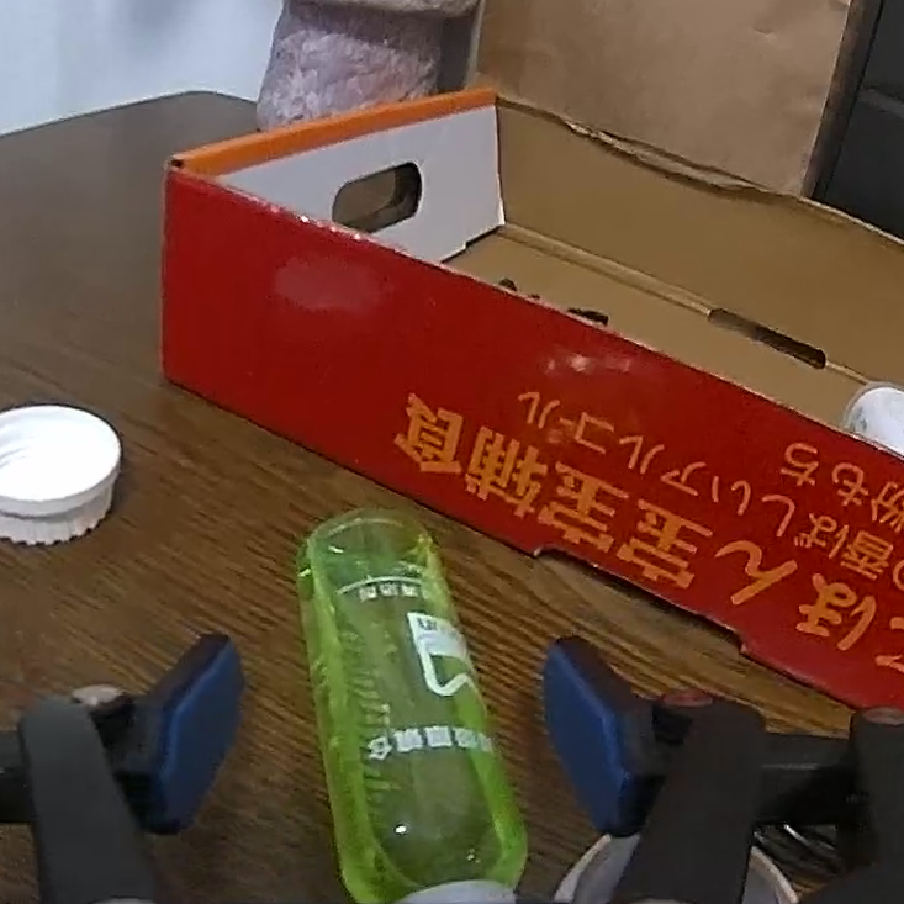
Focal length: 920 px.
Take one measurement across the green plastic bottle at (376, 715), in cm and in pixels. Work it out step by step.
True size ≈ 3.1 cm
Edges: (317, 725), (481, 699)
Size in pixels = sqrt((481 - 317)^2 + (725 - 699)^2) = 166 px
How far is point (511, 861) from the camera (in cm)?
13.8
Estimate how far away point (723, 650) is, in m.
0.225
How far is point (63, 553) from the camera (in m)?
0.217
